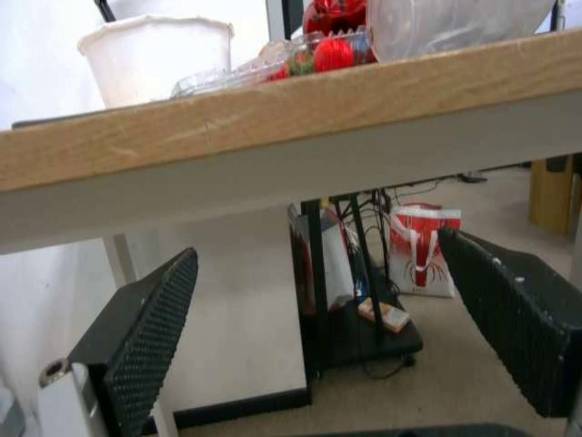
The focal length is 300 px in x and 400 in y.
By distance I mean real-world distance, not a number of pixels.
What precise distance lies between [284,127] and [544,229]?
2.249 meters

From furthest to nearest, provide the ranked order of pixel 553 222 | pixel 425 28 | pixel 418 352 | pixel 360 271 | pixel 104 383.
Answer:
1. pixel 553 222
2. pixel 360 271
3. pixel 418 352
4. pixel 425 28
5. pixel 104 383

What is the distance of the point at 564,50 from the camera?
0.133m

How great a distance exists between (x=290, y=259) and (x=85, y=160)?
0.751 metres

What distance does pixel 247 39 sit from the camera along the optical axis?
692 mm

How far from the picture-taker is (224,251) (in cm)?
85.8

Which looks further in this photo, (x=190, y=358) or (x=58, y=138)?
(x=190, y=358)

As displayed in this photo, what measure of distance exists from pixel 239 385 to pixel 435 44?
3.064ft

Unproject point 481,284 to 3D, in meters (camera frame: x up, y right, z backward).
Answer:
(-0.015, 0.059, -0.094)

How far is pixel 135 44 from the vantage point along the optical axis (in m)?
0.363

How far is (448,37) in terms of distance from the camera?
0.714 feet

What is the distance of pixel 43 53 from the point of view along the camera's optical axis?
0.707 meters

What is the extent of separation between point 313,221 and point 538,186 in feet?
5.420

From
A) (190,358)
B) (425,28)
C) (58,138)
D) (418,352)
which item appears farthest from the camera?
(418,352)

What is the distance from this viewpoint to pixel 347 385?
1.031 metres

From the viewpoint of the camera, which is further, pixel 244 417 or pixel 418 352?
pixel 418 352

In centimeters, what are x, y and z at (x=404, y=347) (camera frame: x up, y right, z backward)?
(-32.3, 38.5, -102.7)

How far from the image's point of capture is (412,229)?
4.410 ft

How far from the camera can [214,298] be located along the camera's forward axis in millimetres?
888

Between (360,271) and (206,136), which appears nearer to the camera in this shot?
(206,136)

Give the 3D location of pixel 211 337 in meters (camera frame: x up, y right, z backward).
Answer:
(-0.266, -0.253, -0.916)

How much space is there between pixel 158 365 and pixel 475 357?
1226 millimetres

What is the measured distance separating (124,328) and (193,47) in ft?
1.253
